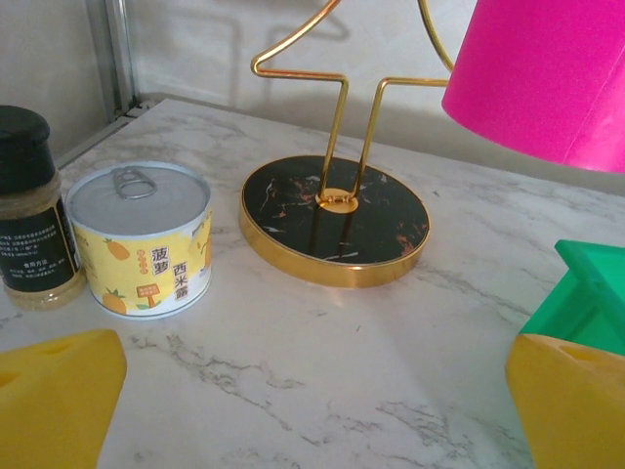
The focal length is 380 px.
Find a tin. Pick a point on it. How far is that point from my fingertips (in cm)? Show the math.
Where the fingertips would meet: at (315, 352), depth ≈ 9.5 cm
Tin: at (142, 239), depth ≈ 18.8 cm
Forward = object depth - fingertip depth = 18.8 - 9.5 = 9.3 cm
Right of the fingertips ≈ -8.4 cm
Down from the fingertips ≈ -2.6 cm
Total distance = √(forward² + right² + down²) = √(9.3² + (-8.4)² + (-2.6)²) = 12.8 cm
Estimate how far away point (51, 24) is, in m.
0.359
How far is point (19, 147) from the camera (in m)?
0.164
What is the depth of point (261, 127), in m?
0.447
